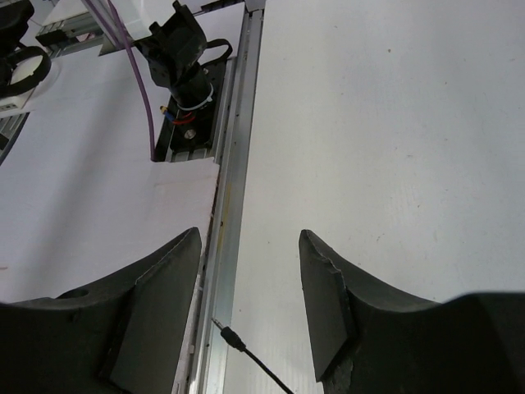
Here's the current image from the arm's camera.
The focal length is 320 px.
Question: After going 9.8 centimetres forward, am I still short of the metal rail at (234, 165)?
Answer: Yep

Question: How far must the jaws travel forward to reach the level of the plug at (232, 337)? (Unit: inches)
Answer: Around 0.6 inches

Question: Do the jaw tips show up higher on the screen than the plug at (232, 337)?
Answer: Yep

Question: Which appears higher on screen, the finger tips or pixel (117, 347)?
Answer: The finger tips

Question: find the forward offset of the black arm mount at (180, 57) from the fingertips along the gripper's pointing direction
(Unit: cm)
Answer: Around 34.0 centimetres

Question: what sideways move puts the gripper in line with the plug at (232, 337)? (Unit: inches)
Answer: Left 1.0 inches

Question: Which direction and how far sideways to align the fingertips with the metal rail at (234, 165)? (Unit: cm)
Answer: Left 3.6 centimetres

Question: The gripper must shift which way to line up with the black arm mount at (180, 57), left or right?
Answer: Left

